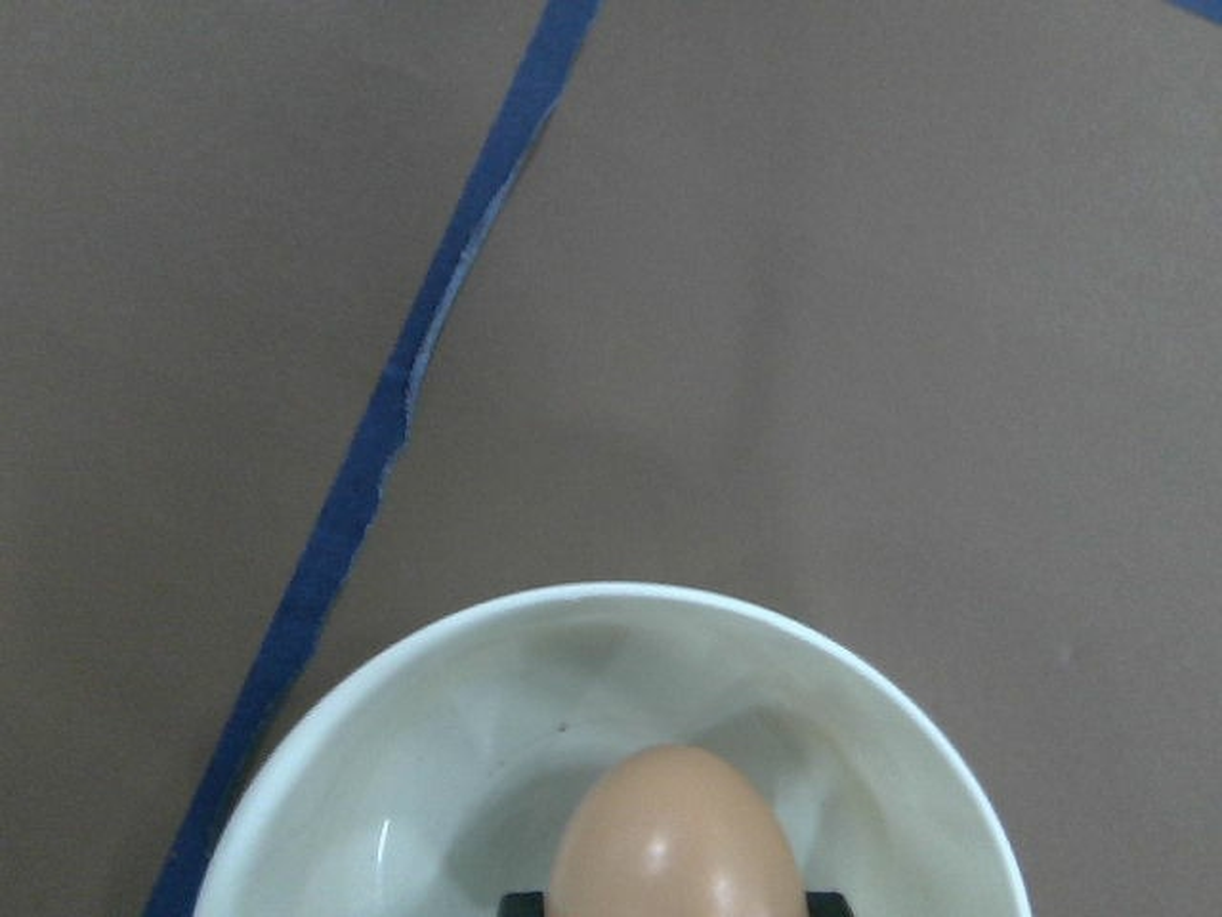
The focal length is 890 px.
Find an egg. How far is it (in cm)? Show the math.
Location: (673, 835)
Edge pixels: (566, 831), (781, 831)
Size in the image = 781 - 566 = 215 px
Real size ~ 3.8 cm
Distance from the camera = focal length * real size / size in the image = 890 * 3.8 / 215 = 15.7 cm
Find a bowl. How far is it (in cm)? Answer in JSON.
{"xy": [422, 793], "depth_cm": 16.7}
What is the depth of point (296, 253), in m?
0.18
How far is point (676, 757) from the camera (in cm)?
16.0
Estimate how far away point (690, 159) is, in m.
0.18
